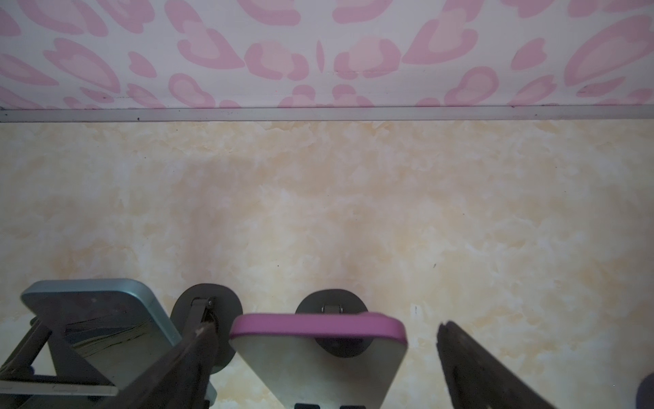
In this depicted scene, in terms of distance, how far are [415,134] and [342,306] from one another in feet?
0.698

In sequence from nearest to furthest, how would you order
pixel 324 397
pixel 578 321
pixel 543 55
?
pixel 324 397 → pixel 578 321 → pixel 543 55

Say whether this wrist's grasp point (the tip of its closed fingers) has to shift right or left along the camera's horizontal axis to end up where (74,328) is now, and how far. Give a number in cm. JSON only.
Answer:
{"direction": "left", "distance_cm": 15.3}

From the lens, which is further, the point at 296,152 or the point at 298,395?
the point at 296,152

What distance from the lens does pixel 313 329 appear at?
8.3 centimetres

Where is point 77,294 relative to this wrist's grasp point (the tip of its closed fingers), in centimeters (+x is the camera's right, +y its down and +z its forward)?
(-13.3, -0.5, 2.9)

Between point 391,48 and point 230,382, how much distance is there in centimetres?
36.8

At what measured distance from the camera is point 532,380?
0.211 metres

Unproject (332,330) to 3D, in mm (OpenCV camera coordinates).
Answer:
(3, 42, 82)

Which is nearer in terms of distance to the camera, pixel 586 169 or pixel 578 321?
pixel 578 321

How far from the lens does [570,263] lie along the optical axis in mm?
235

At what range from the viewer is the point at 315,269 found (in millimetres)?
254

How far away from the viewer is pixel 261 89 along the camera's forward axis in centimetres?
31.3

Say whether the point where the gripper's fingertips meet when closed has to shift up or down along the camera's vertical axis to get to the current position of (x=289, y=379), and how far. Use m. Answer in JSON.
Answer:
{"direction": "down", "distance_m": 0.035}

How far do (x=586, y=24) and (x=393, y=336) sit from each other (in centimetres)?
33.0

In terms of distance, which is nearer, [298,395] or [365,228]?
[298,395]

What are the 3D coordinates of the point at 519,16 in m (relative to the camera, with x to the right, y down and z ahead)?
(0.182, -0.165, 0.214)

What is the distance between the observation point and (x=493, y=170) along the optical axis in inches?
10.59

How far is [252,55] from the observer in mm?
267

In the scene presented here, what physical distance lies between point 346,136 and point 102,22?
28.5 centimetres

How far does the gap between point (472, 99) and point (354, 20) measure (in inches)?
7.55

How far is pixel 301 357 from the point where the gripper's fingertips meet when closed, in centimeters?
1.3

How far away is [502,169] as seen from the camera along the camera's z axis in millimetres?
269

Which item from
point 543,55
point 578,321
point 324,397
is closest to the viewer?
point 324,397

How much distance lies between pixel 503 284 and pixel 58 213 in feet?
1.774

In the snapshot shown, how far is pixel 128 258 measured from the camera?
0.274 metres

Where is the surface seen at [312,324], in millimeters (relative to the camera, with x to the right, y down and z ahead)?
(-5, 41, 85)
